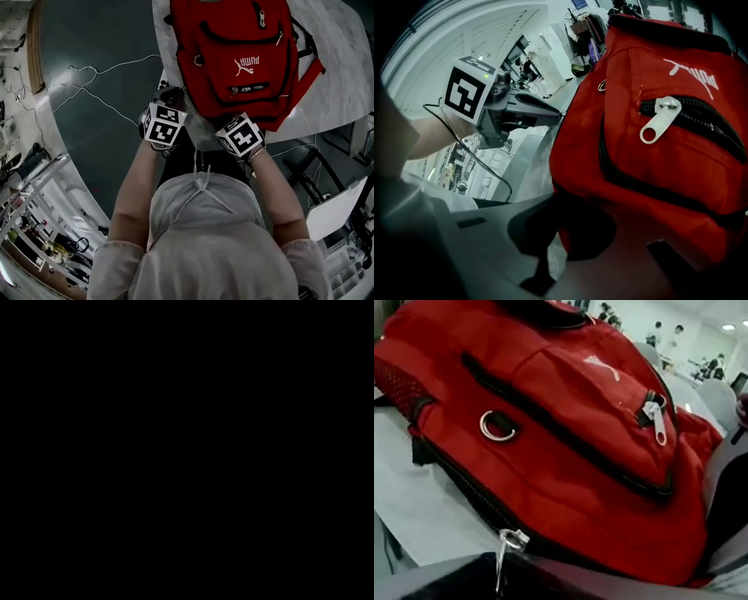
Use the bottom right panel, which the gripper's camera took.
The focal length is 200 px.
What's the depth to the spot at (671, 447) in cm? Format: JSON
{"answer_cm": 18.8}
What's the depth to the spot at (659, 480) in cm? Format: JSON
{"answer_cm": 16.1}
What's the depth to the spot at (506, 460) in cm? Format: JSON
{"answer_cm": 13.6}
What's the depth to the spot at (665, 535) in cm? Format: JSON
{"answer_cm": 13.6}
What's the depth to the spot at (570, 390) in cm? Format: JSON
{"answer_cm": 15.5}
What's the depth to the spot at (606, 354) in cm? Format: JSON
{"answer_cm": 25.9}
